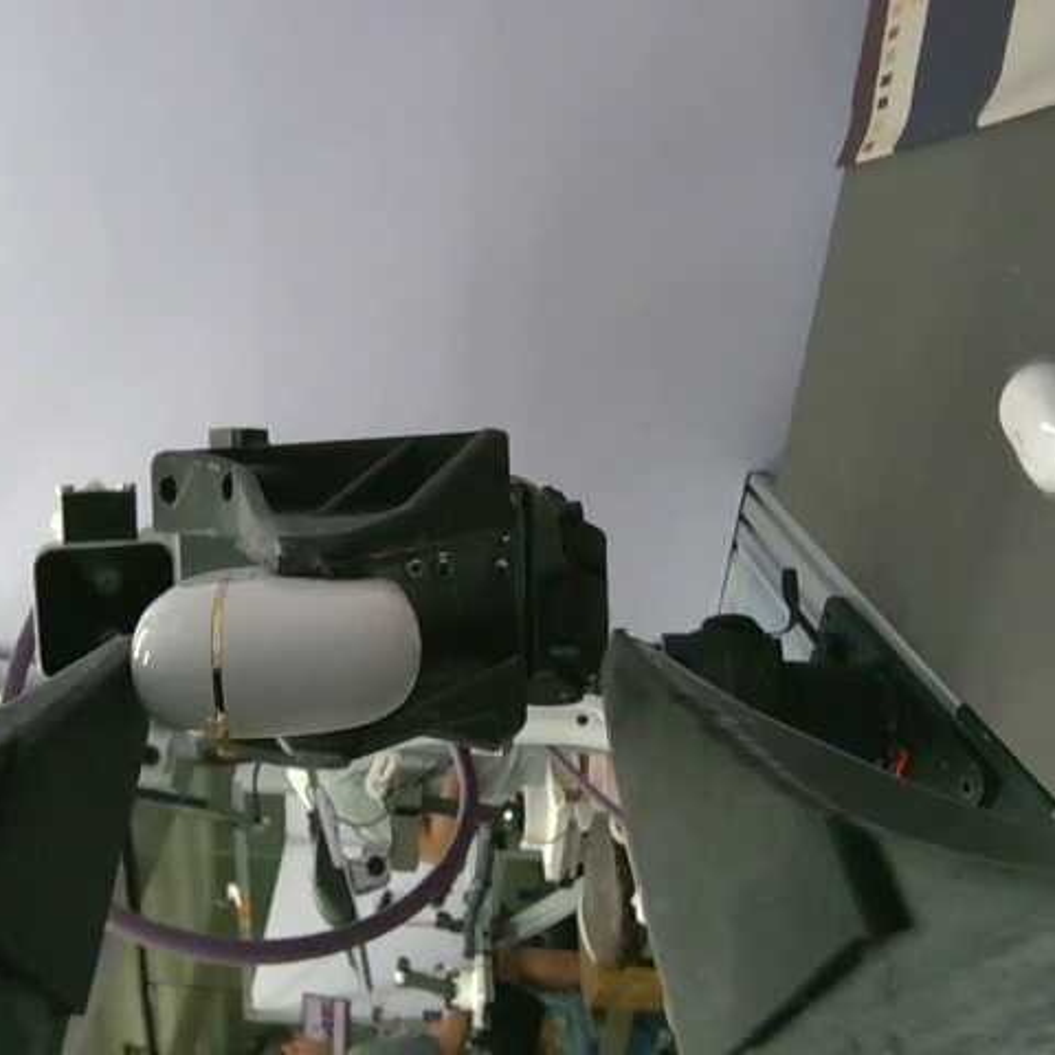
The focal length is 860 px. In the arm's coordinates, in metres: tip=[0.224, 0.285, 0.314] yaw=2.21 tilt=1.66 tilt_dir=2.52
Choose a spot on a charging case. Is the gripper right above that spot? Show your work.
Charging case: at (1051, 416)
Where the gripper would land: right of the picture
Offset right in the picture ~ 0.181 m (measured parallel to the ground, though from here the point appears left of the landing spot)
Offset up in the picture ~ 0.180 m
Picture right, in the arm's axes = (cos(yaw), sin(yaw)) = (cos(2.21), sin(2.21)) = (-0.597, 0.803)
Picture up, in the arm's axes = (-sin(yaw), cos(yaw)) = (-0.803, -0.597)
Move = offset right * picture right + offset up * picture up = 0.181 * (-0.597, 0.803) + 0.180 * (-0.803, -0.597) = (-0.253, 0.038) m
New position = tip + move = (0.224, 0.285) + (-0.253, 0.038) = (-0.029, 0.323) m
Length of the move = sqrt((-0.253)**2 + 0.038**2) = 0.256 m
Lined up (within 0.02 m)? 0.256 >= 0.02, so no
